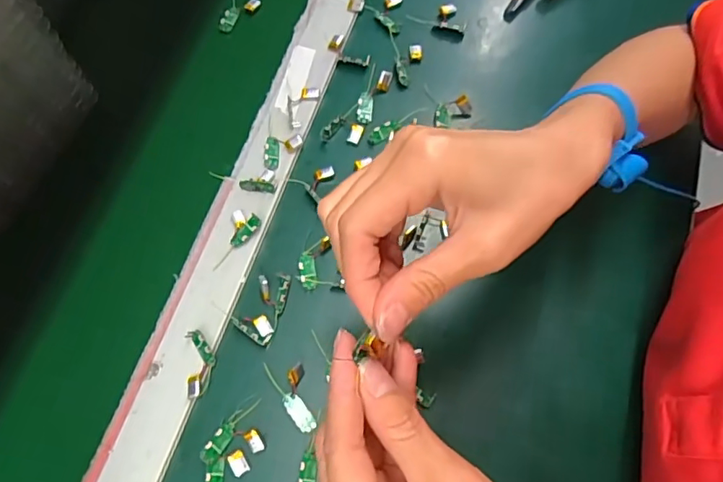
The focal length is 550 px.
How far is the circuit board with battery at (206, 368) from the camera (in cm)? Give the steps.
Edge pixels: (197, 329), (202, 395)
Physical span ≈ 4.6 cm
Span in pixels = √((202 - 197)² + (395 - 329)²) = 66 px
Distance from the camera = focal length · physical span / span in pixels = 550 · 4.6 / 66 = 38.3 cm
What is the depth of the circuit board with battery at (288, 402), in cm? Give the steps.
Edge pixels: (264, 362), (311, 432)
Physical span ≈ 5.7 cm
Span in pixels = √((311 - 264)² + (432 - 362)²) = 84 px
Distance from the camera = focal length · physical span / span in pixels = 550 · 5.7 / 84 = 37.3 cm
